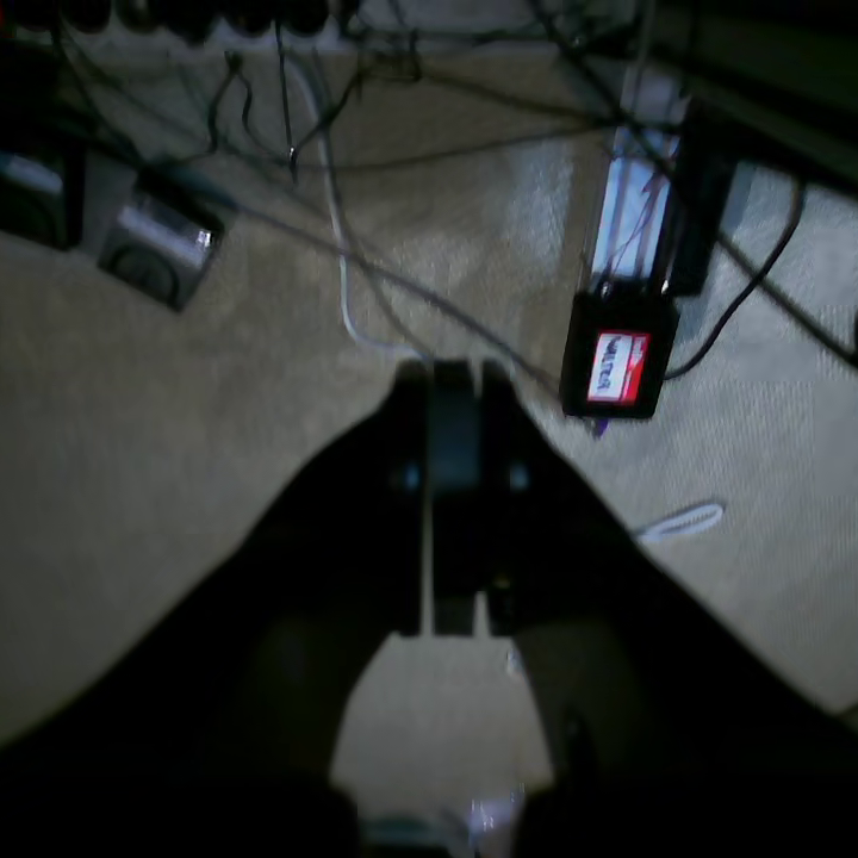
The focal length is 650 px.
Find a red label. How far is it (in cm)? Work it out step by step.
Pixel: (619, 370)
Edges: (612, 404), (625, 331)
Size in pixels = sqrt((625 - 612)^2 + (404 - 331)^2) = 74 px
True size: about 7.8 cm
Distance = focal length * true size / size in pixels = 650 * 7.8 / 74 = 68.5 cm
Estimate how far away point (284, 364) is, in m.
0.756
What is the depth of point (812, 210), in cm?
65.5
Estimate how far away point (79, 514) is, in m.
0.893
